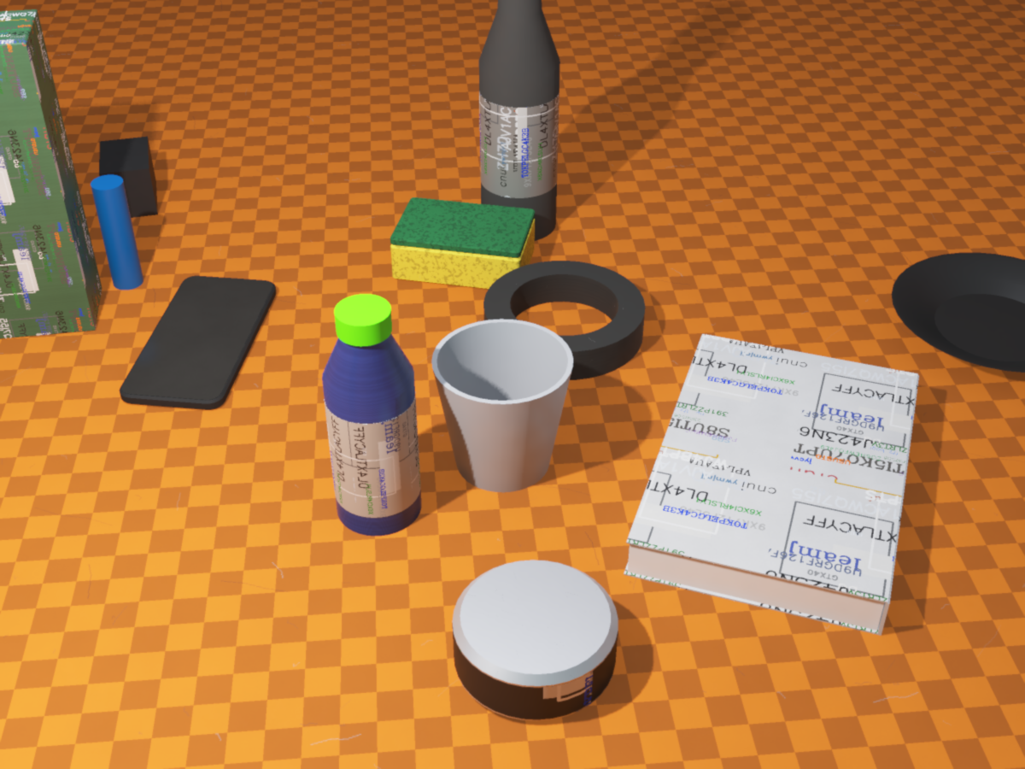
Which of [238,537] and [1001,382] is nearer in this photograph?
[238,537]

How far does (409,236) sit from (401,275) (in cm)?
3.2

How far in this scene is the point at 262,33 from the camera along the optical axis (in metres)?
1.33

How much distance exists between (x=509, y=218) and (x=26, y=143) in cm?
34.2

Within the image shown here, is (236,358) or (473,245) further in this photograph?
(473,245)

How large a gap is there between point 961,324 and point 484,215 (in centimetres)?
35.5

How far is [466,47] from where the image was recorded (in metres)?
1.30

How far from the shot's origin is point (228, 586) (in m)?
0.72

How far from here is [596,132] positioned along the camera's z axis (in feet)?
3.79

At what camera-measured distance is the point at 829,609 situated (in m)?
0.69

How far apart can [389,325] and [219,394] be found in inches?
8.14

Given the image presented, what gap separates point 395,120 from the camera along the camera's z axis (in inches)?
46.21

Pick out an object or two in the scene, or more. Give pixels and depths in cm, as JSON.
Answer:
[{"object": "phone", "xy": [199, 343], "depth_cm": 88.6}, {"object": "sponge", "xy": [460, 242], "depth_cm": 93.8}]

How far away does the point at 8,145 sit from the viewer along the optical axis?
0.82 m

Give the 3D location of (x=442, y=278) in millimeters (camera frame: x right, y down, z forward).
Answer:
(-52, -79, 954)

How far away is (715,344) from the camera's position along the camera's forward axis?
0.86m

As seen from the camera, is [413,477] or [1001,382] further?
[1001,382]

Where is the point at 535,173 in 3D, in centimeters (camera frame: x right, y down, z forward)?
(1.8, -16.0, 97.2)
